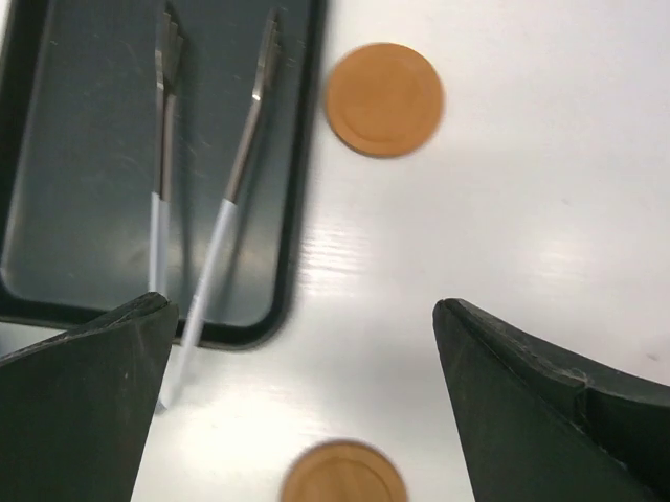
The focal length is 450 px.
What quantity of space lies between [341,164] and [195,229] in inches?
4.76

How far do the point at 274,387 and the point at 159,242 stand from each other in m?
0.137

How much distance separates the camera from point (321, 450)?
12.46 inches

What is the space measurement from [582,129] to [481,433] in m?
0.312

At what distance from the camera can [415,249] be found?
0.338 m

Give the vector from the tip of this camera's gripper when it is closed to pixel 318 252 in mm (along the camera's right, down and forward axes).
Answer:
(-2, -16, 186)

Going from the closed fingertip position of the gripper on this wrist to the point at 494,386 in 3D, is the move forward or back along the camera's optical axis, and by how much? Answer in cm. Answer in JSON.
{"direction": "back", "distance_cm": 4.2}

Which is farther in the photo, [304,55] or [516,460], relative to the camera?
[304,55]

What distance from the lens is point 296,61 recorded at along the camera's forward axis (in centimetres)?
34.9

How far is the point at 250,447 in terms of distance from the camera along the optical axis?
320 mm

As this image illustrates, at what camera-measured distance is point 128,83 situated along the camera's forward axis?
34.4 centimetres

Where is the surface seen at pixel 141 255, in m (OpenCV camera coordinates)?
(-0.145, 0.004, 0.331)

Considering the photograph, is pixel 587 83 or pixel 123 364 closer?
pixel 123 364

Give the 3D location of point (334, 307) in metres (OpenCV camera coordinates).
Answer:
(-0.001, 0.042, 0.332)

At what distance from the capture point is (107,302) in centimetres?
32.7

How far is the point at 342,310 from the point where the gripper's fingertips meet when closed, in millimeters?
185

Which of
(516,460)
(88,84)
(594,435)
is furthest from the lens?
(88,84)

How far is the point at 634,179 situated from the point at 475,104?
0.131m

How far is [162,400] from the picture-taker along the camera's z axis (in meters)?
0.321

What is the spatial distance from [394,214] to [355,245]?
37 millimetres

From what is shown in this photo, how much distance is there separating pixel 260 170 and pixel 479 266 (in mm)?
178

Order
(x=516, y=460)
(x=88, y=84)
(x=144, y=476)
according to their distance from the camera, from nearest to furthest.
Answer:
1. (x=516, y=460)
2. (x=144, y=476)
3. (x=88, y=84)

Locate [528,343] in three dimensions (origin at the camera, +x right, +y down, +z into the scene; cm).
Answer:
(4.3, 2.1, 10.4)

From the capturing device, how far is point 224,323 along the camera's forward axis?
1.077ft

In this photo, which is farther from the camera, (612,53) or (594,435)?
(612,53)

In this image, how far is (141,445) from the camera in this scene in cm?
12.4

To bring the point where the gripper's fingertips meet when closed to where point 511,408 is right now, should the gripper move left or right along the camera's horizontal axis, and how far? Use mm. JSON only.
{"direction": "right", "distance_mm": 48}
